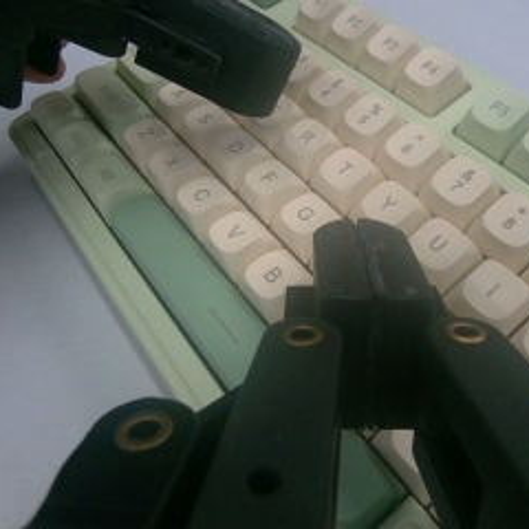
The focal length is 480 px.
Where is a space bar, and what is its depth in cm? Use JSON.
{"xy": [223, 325], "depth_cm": 12.5}
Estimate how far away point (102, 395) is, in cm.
14.7
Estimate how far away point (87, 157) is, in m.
0.163
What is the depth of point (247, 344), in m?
0.121
